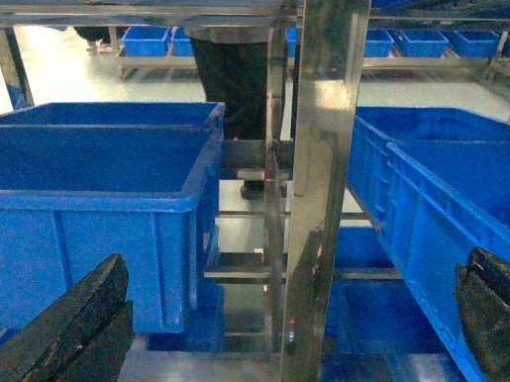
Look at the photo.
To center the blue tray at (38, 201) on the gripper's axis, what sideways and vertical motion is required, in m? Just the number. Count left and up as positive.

+0.220, -0.143

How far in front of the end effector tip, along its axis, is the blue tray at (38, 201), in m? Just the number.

0.244

